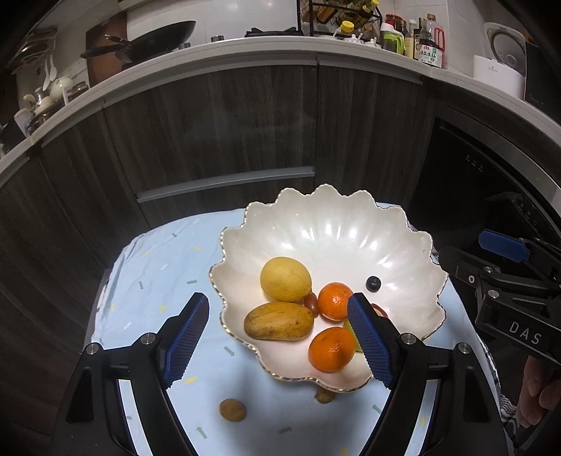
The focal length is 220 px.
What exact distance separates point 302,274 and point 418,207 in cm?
68.8

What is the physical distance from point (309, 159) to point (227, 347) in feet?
1.789

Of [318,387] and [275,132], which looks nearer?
[318,387]

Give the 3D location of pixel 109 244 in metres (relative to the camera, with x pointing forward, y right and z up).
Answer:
(0.696, -0.699, -0.024)

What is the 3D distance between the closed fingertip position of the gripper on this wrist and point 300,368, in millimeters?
105

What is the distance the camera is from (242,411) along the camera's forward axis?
0.164m

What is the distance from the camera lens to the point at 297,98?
0.468 metres

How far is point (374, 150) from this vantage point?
0.601 meters

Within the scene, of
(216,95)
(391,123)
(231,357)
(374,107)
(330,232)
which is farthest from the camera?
(391,123)

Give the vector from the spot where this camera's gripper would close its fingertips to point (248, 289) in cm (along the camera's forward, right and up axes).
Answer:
(12.9, -3.7, -2.8)

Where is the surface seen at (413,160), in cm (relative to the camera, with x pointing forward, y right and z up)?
(63.4, 49.3, 28.3)

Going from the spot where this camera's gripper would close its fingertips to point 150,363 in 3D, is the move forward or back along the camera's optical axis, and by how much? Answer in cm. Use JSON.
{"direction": "back", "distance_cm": 7.3}

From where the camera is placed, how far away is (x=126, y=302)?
10.25 inches

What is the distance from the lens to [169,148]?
50.8 cm

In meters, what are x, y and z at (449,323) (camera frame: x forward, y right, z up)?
(0.211, 0.238, -0.118)

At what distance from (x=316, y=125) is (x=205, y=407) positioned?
63.9 cm

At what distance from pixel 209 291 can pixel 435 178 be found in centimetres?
72.9

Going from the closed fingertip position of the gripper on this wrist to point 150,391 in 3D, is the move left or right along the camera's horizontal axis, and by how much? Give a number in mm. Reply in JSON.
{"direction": "left", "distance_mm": 39}

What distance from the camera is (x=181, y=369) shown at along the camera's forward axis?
0.071 meters

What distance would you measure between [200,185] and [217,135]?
0.166 meters

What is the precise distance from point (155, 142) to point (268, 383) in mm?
607

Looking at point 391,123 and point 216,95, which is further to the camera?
point 391,123

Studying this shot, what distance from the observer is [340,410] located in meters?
0.170

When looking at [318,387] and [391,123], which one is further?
[391,123]

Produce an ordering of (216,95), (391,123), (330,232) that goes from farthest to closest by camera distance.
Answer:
(391,123)
(216,95)
(330,232)

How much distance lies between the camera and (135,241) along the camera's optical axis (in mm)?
351

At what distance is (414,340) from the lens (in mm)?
68
